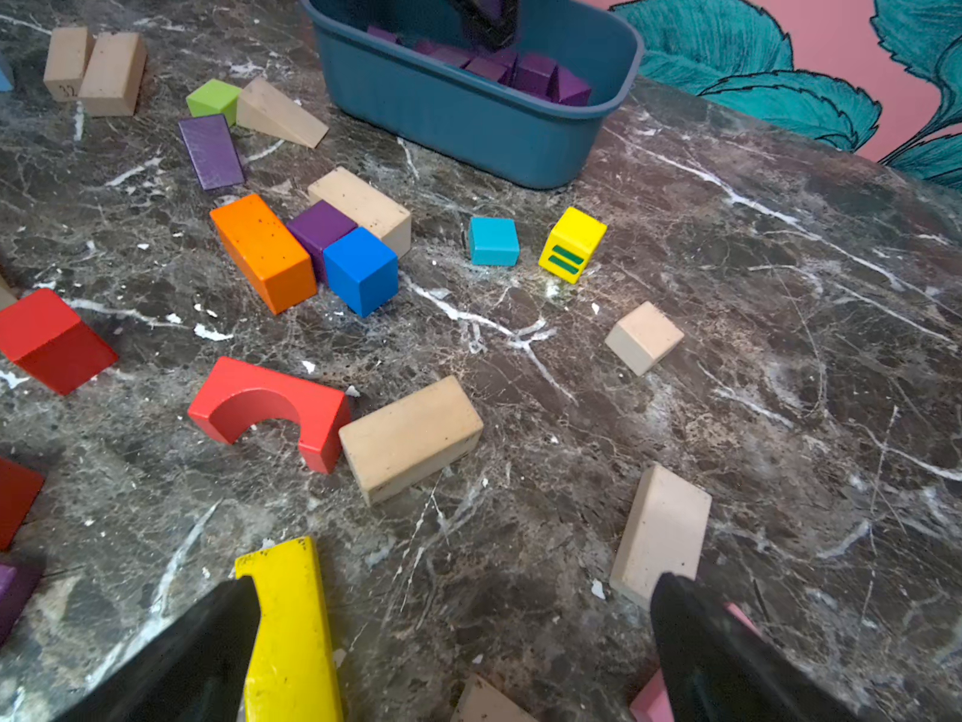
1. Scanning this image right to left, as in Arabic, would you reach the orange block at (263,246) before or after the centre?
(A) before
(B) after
B
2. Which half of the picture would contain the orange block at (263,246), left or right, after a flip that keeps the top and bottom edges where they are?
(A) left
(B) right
B
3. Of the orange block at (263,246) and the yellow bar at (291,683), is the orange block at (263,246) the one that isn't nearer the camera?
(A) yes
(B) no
A
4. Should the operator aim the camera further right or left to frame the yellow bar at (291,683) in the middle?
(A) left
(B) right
A
